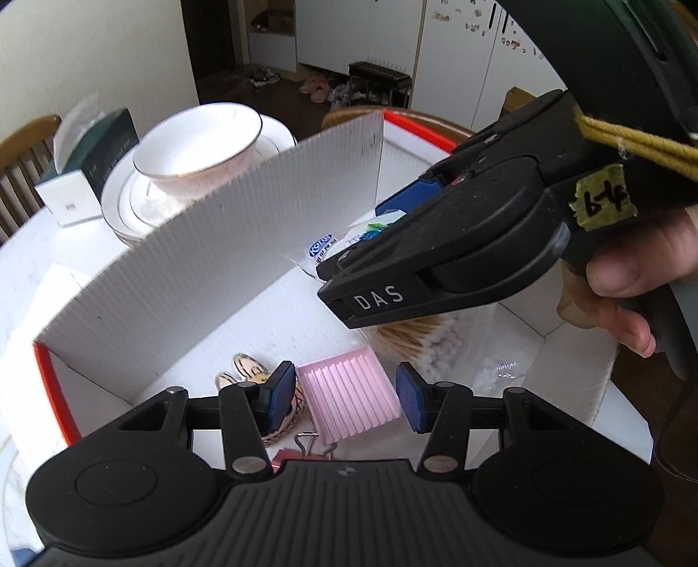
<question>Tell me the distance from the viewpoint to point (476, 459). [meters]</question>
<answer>approximately 0.185m</answer>
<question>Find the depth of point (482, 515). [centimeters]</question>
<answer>approximately 4.3cm</answer>
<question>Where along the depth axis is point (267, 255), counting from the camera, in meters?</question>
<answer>approximately 0.225m</answer>
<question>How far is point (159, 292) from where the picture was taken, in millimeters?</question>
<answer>approximately 165mm</answer>
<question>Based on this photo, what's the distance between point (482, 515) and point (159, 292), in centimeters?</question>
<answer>approximately 18.2cm</answer>
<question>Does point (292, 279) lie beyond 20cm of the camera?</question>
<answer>yes</answer>
